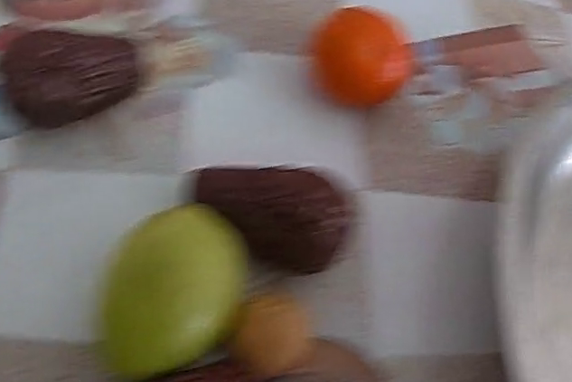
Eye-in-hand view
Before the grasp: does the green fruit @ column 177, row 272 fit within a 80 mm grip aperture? yes
